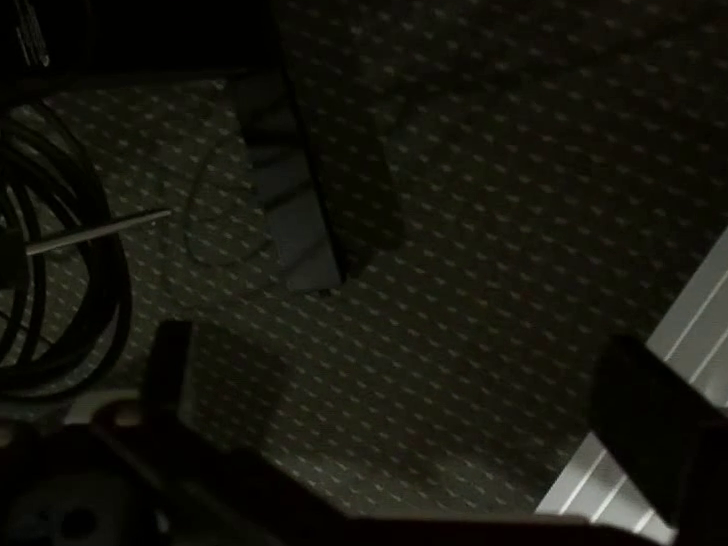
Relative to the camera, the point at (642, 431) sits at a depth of 149 millimeters.
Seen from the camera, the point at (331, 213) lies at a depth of 930 millimeters.
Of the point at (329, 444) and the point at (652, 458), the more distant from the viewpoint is the point at (329, 444).
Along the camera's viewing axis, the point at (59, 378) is 305 millimeters out.
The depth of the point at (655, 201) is 834 millimeters.
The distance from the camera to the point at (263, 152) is 877 millimeters.
